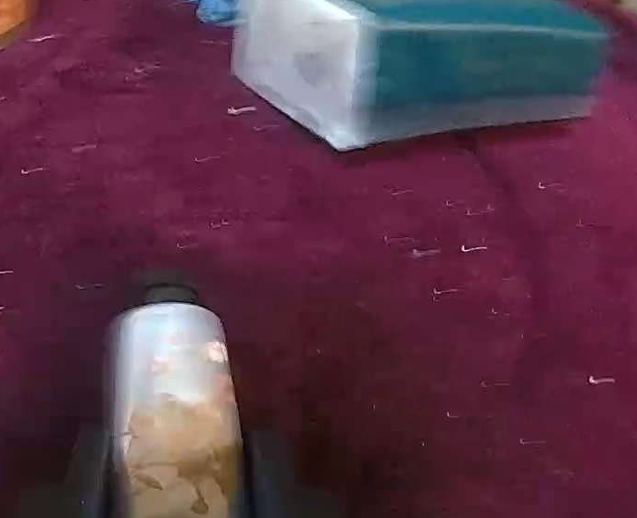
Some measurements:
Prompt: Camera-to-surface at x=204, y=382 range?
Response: 11.1 cm

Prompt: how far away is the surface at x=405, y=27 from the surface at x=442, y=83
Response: 2.7 cm

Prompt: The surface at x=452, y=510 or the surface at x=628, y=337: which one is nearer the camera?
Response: the surface at x=452, y=510

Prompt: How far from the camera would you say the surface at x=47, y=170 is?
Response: 16.6 cm

